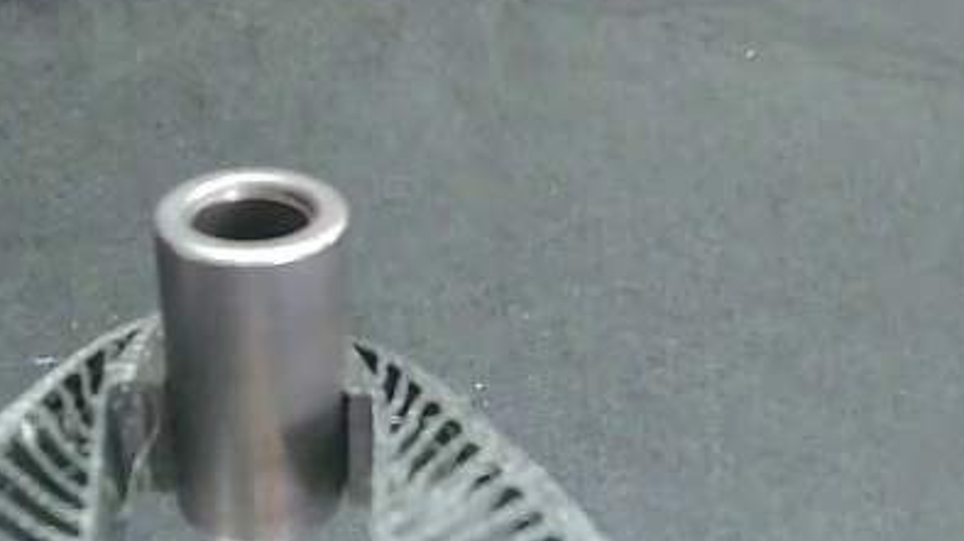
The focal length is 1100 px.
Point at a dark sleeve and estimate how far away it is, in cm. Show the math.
Location: (253, 258)
Endpoints: (167, 359), (346, 359)
Size in pixels = 346 − 167 = 179 px
Real size ≈ 1.9 cm
Depth = focal length × real size ÷ size in pixels = 1100 × 1.9 ÷ 179 = 11.7 cm
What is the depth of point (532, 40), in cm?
28.0
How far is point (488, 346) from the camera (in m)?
0.251
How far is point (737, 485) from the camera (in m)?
0.257
